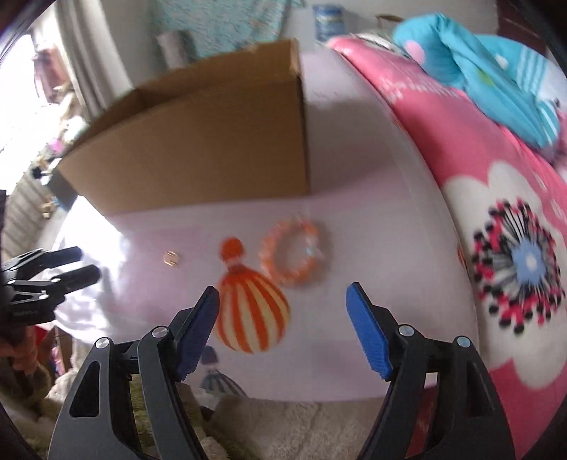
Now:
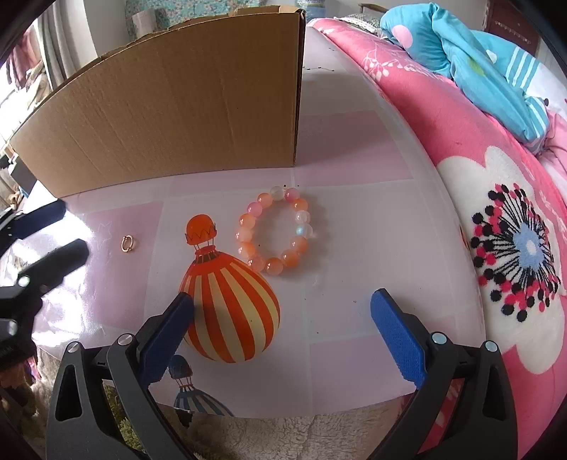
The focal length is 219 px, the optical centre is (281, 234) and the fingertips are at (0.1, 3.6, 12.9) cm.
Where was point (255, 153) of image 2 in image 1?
[276, 187]
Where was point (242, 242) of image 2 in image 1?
[263, 260]
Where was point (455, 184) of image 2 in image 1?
[458, 204]
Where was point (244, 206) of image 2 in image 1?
[266, 231]
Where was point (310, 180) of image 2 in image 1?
[320, 208]
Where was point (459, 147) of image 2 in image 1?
[464, 167]
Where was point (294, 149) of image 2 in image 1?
[307, 182]
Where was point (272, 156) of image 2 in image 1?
[289, 189]
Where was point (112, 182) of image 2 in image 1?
[156, 207]
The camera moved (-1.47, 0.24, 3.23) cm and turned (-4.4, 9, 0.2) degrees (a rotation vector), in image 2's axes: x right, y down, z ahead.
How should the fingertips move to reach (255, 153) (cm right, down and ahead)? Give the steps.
Same point in image 1: (276, 187)
Lens distortion: too large to triangulate
Depth by eye ≈ 14.3 cm
Right of the camera ≈ -1.8 cm
Down from the camera ≈ -5.6 cm
From the fingertips = (right, down, depth) − fingertips = (-1.8, -5.6, 14.3) − (0.1, 3.6, 12.9) = (-1.9, -9.2, 1.4) cm
Would closing now pinch that exact spot? no
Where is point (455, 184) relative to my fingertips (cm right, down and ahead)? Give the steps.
Same point in image 1: (458, 204)
Lens distortion: large, but it mostly cancels out here
Corrected for the turn = (458, 204) rotated by (4.4, -9, -0.2) degrees = (409, 190)
Parallax in x = 409 − 455 = -46 px
Pixels from centre = 409 − 281 = 128 px
Depth = (focal length × move right − pixels from centre × move ahead) ÷ parallax = (219 × (-1.47) − 128 × 3.23) ÷ (-46) = (-321.93 − 413.44) ÷ (-46) = -735.37 ÷ (-46) = 16.0 cm
Right of the camera ≈ 17.2 cm
Down from the camera ≈ -4.9 cm
From the fingertips = (right, down, depth) − fingertips = (17.2, -4.9, 16.0) − (0.1, 3.6, 12.9) = (17.1, -8.5, 3.1) cm
Would closing now pinch that exact spot? no
